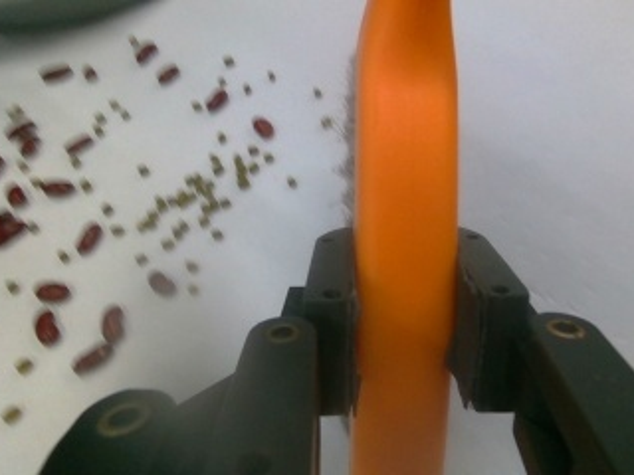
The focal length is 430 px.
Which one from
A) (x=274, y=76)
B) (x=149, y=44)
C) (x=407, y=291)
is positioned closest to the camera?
(x=407, y=291)

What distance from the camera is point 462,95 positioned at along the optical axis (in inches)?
9.20

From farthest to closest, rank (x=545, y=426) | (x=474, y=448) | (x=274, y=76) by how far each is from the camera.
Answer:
(x=274, y=76) → (x=474, y=448) → (x=545, y=426)

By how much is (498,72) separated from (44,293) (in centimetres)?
26.1

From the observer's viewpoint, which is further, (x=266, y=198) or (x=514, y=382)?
(x=266, y=198)

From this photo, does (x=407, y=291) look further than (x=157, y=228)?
No

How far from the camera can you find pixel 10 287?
212mm

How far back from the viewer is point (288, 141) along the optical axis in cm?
23.4

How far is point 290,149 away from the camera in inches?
9.08

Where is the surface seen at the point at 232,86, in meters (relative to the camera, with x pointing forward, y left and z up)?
(0.262, 0.050, 0.091)

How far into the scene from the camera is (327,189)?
0.704 ft

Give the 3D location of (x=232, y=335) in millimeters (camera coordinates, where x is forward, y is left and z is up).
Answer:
(184, 35, -41)

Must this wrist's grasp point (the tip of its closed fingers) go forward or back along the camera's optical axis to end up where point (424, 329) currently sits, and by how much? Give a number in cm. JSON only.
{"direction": "back", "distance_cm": 2.8}

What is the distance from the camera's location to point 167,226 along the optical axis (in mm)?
217

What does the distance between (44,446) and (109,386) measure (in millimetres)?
29

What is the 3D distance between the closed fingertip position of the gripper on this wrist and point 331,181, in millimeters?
112

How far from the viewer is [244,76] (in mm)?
265

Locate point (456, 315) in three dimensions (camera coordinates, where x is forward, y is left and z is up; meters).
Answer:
(0.084, -0.028, -0.016)

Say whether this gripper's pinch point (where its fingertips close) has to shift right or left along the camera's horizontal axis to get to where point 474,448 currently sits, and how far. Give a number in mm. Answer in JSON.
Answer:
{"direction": "right", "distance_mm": 37}

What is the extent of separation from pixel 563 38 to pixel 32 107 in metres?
0.325

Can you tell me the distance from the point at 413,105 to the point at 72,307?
0.188 m

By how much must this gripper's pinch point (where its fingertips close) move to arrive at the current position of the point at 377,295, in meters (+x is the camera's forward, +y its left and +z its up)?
(-0.028, 0.008, -0.005)

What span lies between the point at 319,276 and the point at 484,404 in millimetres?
38

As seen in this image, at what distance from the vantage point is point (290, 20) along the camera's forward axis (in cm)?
28.7

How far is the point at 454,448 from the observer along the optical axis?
0.491 feet

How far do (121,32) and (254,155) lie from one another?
0.156 m

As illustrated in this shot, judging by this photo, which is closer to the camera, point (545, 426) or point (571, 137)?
point (545, 426)
